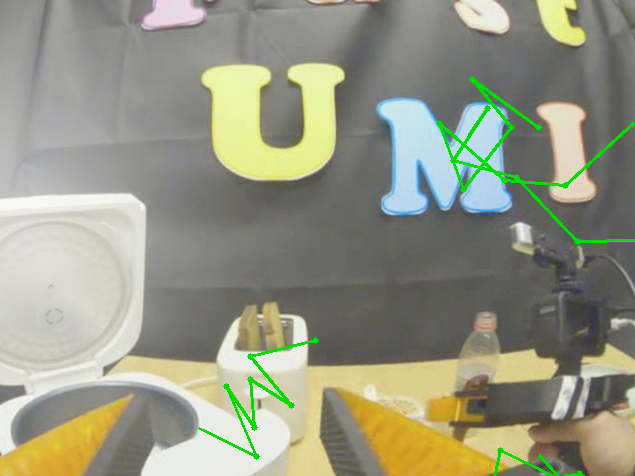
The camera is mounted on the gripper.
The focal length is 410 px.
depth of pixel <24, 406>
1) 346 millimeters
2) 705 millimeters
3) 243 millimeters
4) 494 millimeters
1
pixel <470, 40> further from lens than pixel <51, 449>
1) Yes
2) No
1
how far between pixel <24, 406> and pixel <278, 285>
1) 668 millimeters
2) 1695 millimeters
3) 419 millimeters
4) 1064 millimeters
1
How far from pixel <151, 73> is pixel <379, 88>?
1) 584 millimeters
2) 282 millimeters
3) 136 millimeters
1
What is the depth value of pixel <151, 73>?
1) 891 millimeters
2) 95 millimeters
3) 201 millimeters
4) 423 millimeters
1
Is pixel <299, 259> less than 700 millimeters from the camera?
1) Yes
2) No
2
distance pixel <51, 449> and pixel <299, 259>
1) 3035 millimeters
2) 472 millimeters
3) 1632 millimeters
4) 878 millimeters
4
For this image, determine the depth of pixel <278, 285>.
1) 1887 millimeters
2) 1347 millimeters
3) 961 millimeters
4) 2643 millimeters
3
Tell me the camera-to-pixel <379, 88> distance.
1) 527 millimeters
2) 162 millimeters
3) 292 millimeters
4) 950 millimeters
4
